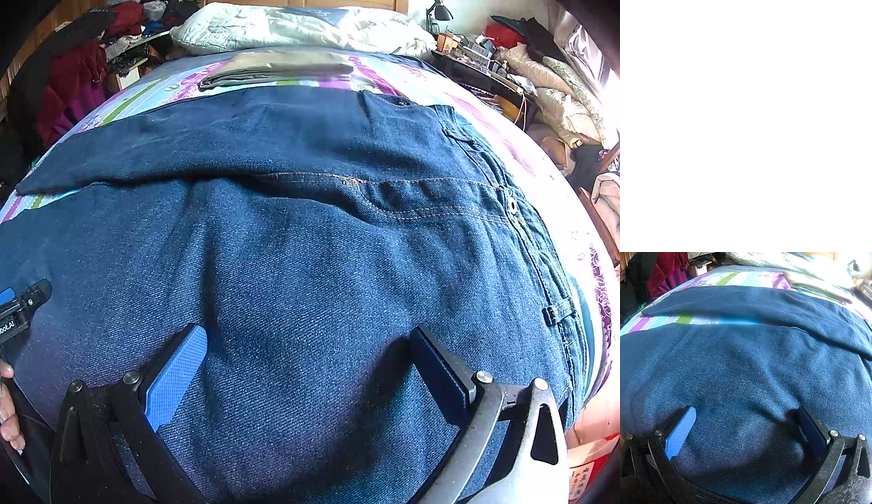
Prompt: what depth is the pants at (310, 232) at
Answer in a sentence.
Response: The distance between the lens and the pants at (310, 232) is 14.1 cm.

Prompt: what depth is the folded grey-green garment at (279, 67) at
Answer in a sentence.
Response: The distance between the lens and the folded grey-green garment at (279, 67) is 35.4 cm.

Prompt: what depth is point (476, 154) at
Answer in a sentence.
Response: The distance between the lens and point (476, 154) is 20.8 cm.

